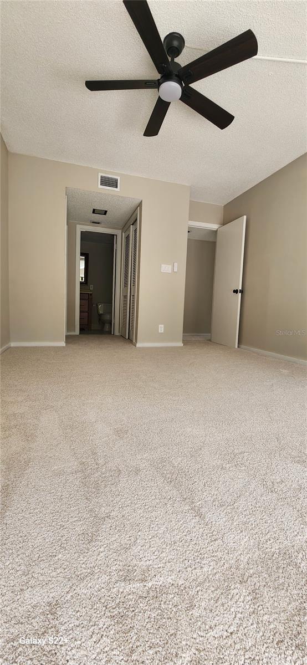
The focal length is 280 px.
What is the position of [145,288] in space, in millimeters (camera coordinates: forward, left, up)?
(4051, 118, 647)

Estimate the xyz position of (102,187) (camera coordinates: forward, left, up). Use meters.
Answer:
(3.74, 0.69, 1.97)

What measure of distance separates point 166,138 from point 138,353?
2432mm

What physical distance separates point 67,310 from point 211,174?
10.5ft

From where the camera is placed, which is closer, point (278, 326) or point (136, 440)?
point (136, 440)

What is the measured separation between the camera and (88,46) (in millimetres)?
1979

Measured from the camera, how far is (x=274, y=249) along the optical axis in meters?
3.65

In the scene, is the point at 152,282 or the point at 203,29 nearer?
the point at 203,29

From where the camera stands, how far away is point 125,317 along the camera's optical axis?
503 centimetres

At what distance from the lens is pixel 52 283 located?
372 centimetres

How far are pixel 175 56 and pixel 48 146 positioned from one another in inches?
76.4

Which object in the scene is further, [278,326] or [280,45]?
[278,326]

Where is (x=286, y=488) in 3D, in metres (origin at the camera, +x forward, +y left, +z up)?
(0.93, -0.45, -0.53)

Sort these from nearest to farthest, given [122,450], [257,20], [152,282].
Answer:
1. [122,450]
2. [257,20]
3. [152,282]

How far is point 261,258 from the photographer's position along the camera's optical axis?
3.91 m

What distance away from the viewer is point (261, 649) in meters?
0.47

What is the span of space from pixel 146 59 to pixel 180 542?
2.89m

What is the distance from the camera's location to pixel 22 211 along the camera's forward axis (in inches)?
138

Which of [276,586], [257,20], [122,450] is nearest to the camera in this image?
[276,586]

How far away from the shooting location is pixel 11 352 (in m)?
3.25

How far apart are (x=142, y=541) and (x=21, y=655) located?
0.30 meters

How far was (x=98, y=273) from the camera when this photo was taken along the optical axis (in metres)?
7.57

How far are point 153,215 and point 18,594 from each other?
4.09m
